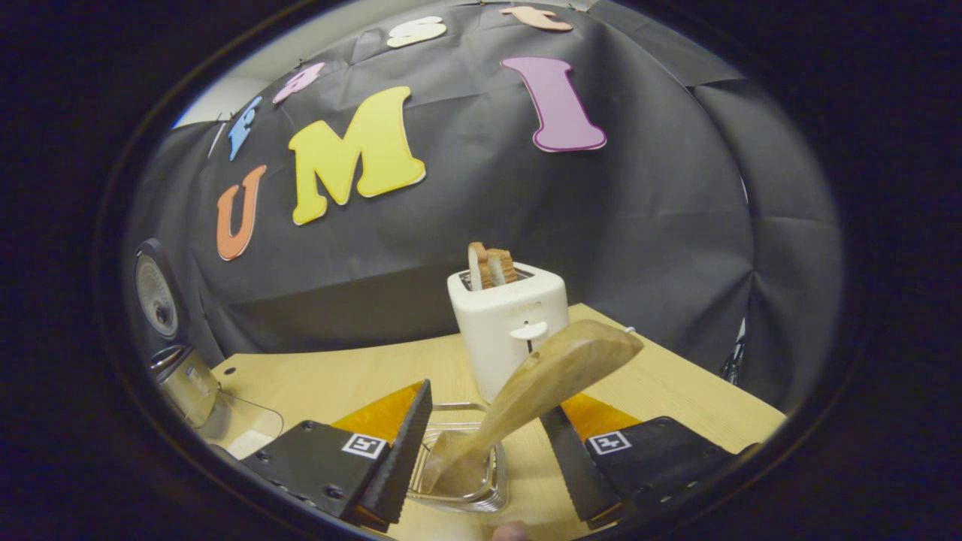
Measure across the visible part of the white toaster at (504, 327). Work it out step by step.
True size ~ 12.2 cm
Endpoints: (463, 340), (568, 308)
Size in pixels = sqrt((568 - 463)**2 + (340 - 308)**2) = 110 px
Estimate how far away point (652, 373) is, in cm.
25.3
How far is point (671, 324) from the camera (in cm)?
43.8
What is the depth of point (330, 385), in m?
0.35
